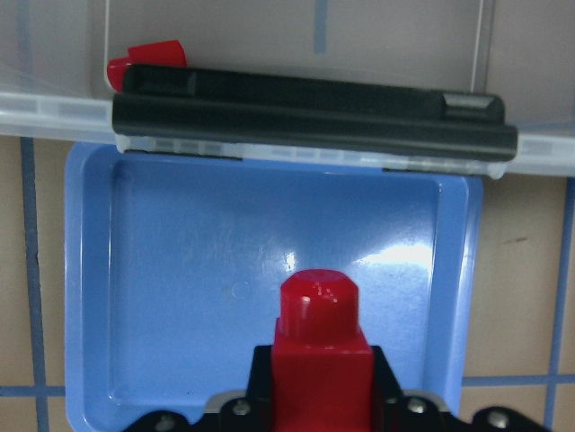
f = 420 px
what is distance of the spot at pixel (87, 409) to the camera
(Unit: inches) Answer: 13.5 in
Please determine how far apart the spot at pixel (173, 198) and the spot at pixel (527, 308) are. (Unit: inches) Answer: 13.2 in
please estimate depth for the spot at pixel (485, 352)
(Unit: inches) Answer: 15.3 in
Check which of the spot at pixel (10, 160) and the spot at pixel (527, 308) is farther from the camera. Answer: the spot at pixel (527, 308)
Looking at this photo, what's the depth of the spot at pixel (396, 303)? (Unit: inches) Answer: 14.7 in
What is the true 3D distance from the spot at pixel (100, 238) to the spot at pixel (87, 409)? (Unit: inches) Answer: 5.6 in
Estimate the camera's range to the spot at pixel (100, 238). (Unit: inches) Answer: 13.2 in
